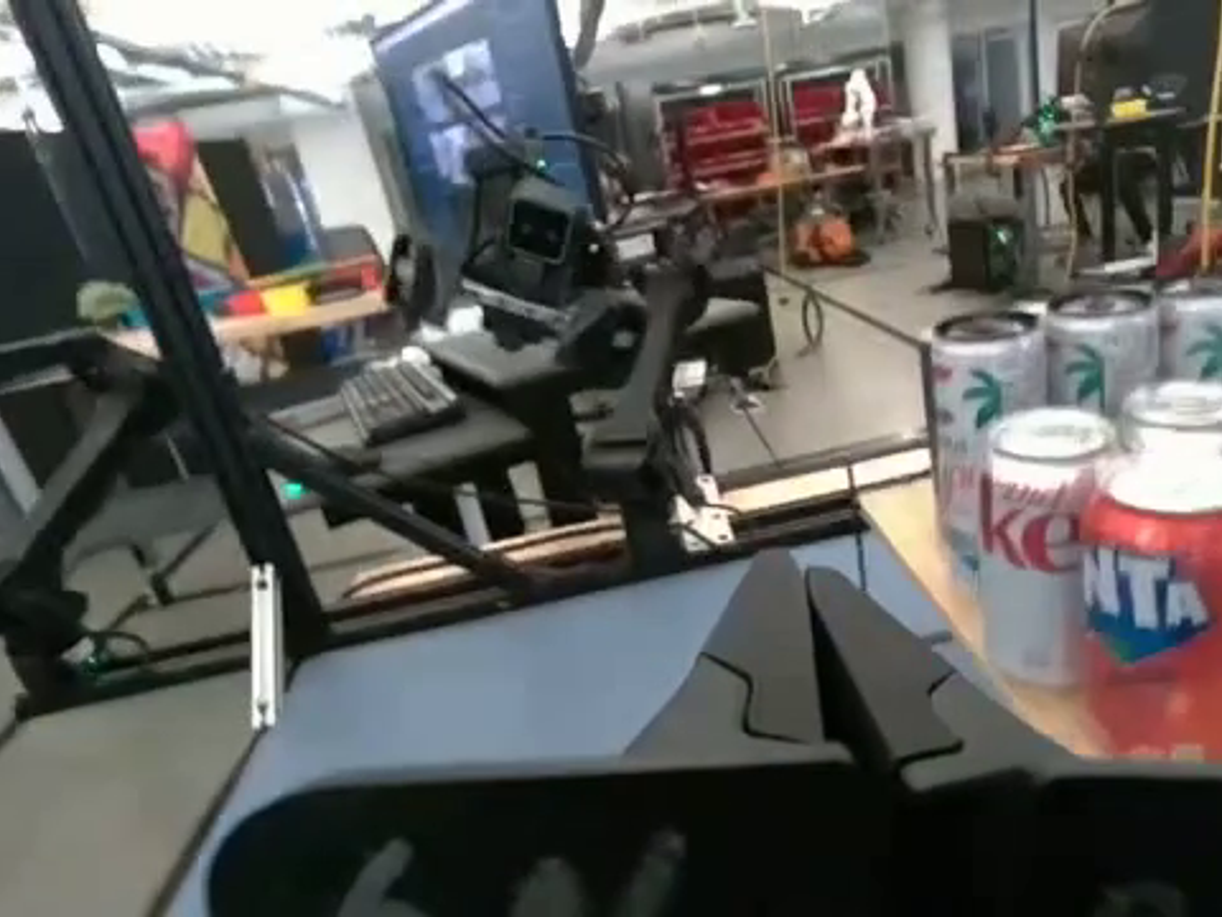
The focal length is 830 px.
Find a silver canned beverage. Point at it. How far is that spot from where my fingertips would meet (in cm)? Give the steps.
Where the fingertips would meet: pixel (816, 604), depth ≈ 10.9 cm
Silver canned beverage: pixel (1052, 441), depth ≈ 36.3 cm
Forward = object depth - fingertip depth = 36.3 - 10.9 = 25.4 cm
Right of the fingertips ≈ 12.8 cm
Down from the fingertips ≈ -2.8 cm
Distance = sqrt(forward^2 + right^2 + down^2) = sqrt(25.4^2 + 12.8^2 + (-2.8)^2) = 28.6 cm
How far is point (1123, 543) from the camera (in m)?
0.303
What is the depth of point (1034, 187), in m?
4.171
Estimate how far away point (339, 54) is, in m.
4.336
